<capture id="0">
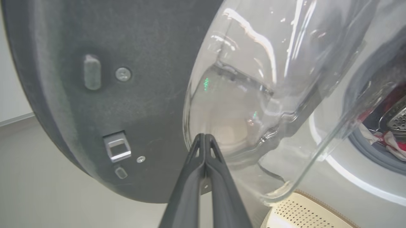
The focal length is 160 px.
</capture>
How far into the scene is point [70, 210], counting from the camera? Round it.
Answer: Around 37cm
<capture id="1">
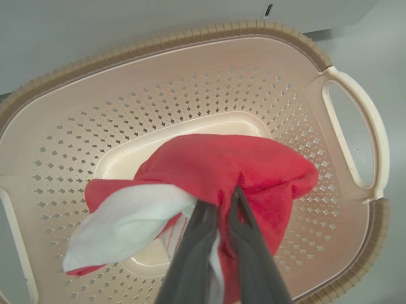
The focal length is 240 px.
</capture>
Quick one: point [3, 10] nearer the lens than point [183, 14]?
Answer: Yes
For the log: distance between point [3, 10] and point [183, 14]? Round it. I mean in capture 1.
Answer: Around 12cm
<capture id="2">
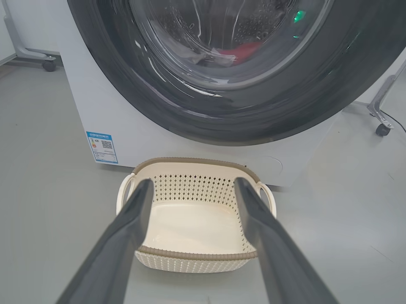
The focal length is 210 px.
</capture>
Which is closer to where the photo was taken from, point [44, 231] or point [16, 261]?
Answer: Point [16, 261]
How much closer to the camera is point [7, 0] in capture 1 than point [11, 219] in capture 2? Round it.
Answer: 24cm
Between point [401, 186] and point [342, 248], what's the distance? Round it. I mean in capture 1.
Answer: Around 25cm
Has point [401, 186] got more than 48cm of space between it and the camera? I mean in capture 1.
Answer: No
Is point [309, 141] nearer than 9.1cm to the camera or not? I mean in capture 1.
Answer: No
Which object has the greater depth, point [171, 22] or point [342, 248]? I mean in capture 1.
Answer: Point [171, 22]
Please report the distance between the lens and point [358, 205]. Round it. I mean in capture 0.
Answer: Around 36cm
